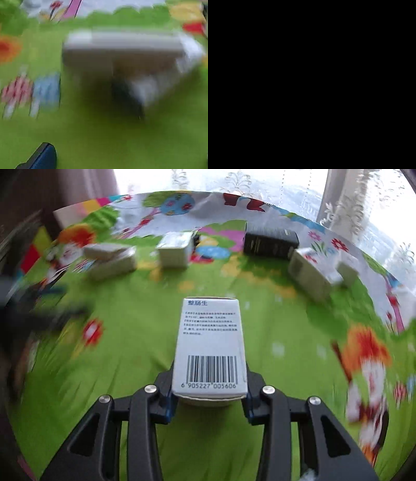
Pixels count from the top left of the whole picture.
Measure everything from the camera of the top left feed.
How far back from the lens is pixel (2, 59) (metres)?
0.185 meters
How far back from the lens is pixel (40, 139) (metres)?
0.125 meters
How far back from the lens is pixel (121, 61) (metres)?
0.112 meters
